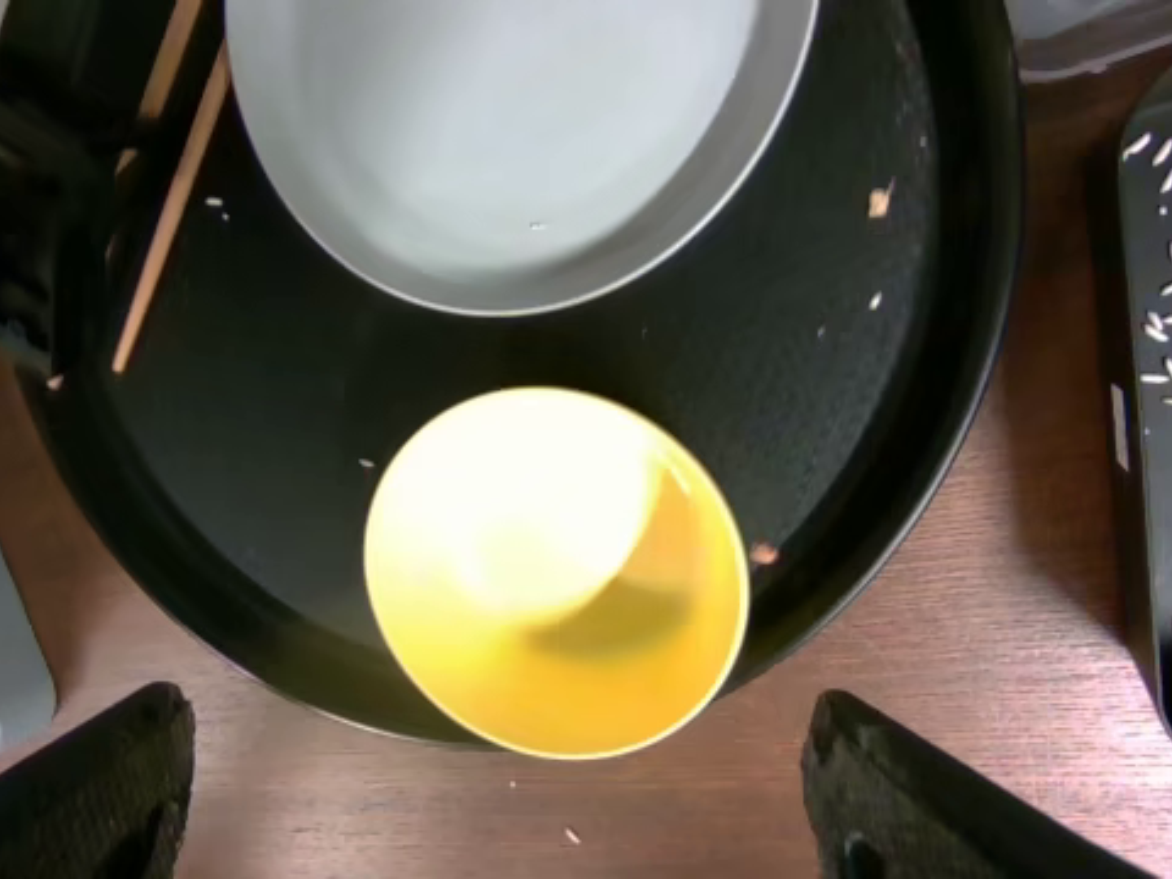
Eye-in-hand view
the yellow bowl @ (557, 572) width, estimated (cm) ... 12.2
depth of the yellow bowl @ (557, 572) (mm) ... 289
